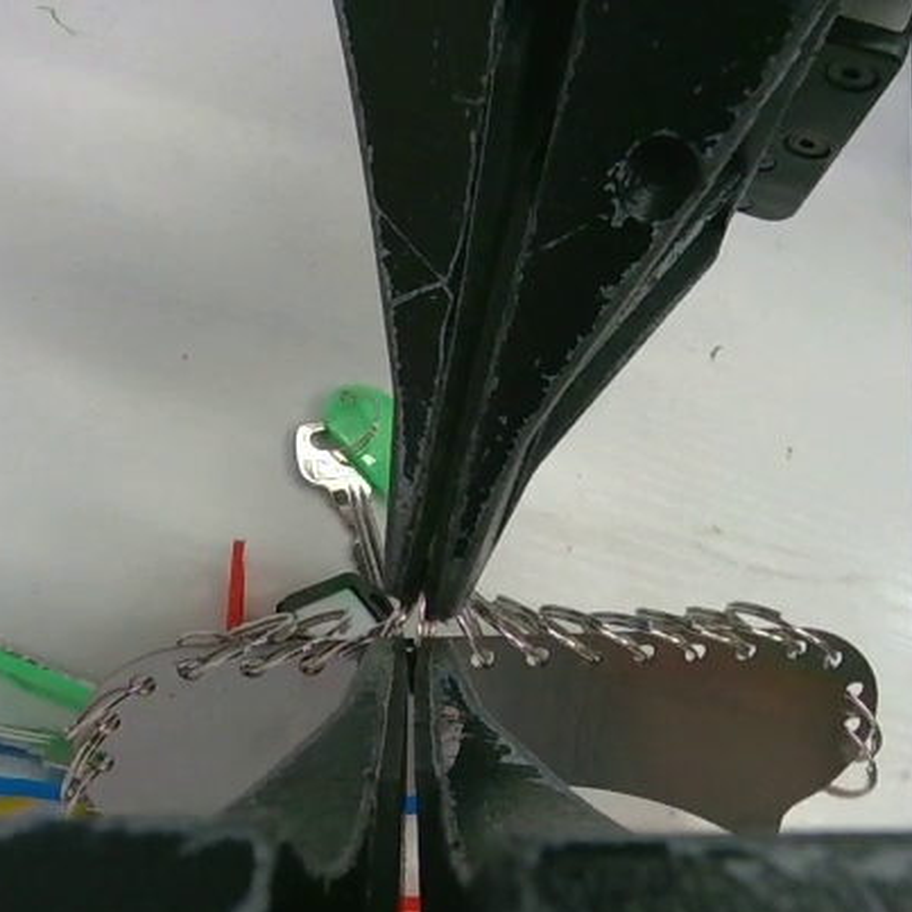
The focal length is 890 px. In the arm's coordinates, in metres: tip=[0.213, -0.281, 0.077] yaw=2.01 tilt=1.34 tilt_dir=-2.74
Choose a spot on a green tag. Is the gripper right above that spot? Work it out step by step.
Green tag: pixel (351, 431)
Going straight down, the gripper lands at: (378, 746)
Offset right in the picture ≈ -0.008 m
Offset up in the picture ≈ 0.086 m
Picture right, in the arm's axes = (cos(yaw), sin(yaw)) = (cos(2.01), sin(2.01)) = (-0.425, 0.905)
Picture up, in the arm's axes = (-sin(yaw), cos(yaw)) = (-0.905, -0.425)
Move = offset right × picture right + offset up × picture up = -0.008 × (-0.425, 0.905) + 0.086 × (-0.905, -0.425) = (-0.074, -0.044) m
Target = tip + move = (0.213, -0.281) + (-0.074, -0.044) = (0.139, -0.325) m
Length of the move = √((-0.074)² + (-0.044)²) = 0.086 m
Lined up (within 0.02 m)? 0.086 ≥ 0.02, so no
